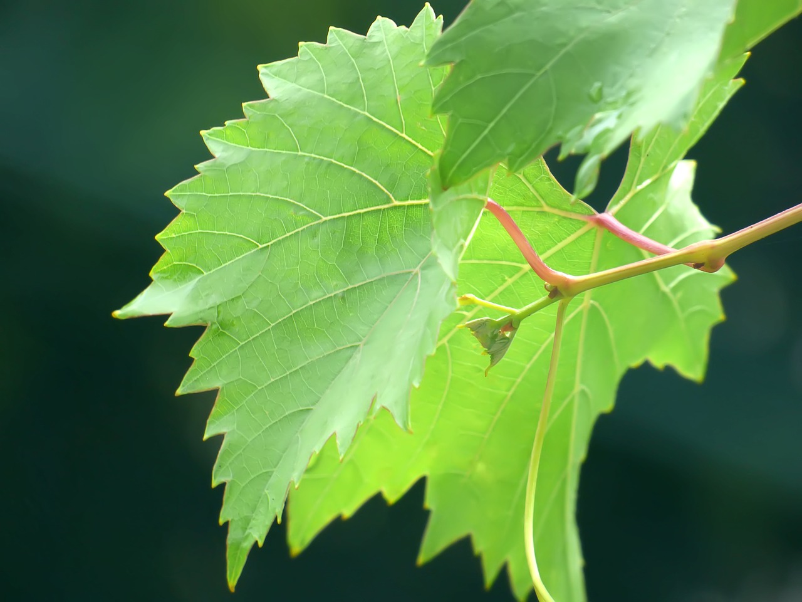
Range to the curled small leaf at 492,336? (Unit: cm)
21.6 cm.

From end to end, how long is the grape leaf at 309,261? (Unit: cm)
11.9 cm.

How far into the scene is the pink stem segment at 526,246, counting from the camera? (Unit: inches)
8.7 in.

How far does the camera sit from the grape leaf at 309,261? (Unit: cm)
23.6 cm.

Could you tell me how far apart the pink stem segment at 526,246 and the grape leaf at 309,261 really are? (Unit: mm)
46 mm.

